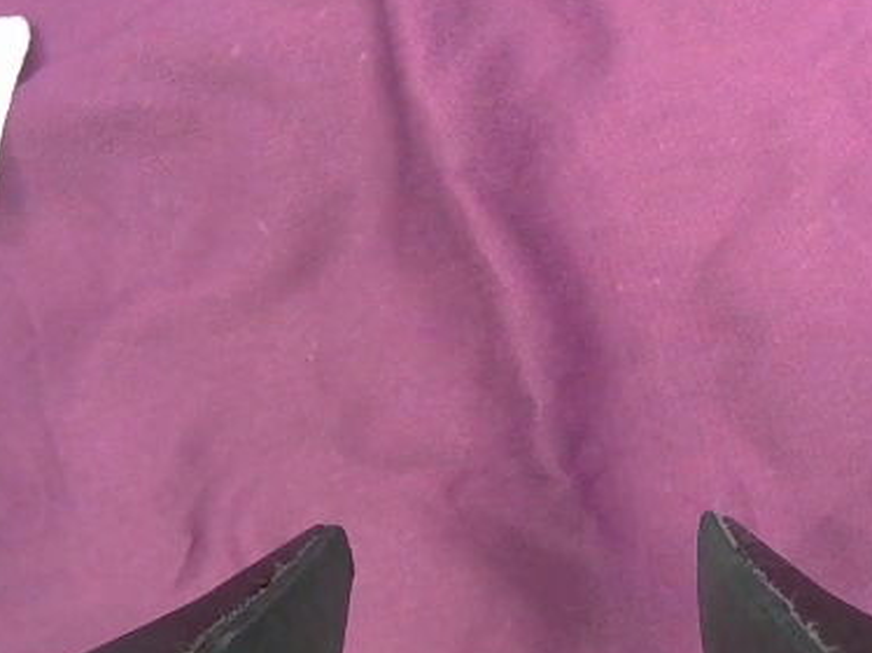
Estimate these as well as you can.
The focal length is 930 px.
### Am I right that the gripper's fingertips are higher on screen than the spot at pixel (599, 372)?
no

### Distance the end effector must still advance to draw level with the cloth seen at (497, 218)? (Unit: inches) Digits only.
2.8

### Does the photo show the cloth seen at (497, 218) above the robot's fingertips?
yes

